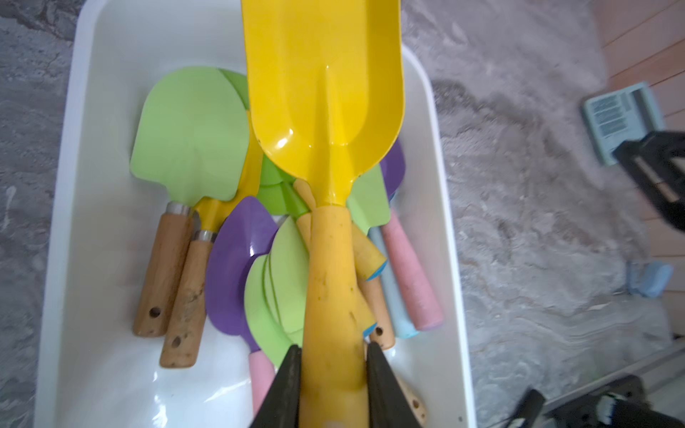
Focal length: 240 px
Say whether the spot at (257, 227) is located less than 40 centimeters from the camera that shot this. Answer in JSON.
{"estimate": true}
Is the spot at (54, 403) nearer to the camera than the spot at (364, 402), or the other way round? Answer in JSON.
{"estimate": "spot at (364, 402)"}
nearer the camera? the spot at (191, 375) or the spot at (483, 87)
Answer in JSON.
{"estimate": "spot at (191, 375)"}
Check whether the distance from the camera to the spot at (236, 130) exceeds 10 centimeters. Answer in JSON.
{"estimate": true}
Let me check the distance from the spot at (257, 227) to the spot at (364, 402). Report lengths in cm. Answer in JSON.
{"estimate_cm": 15}
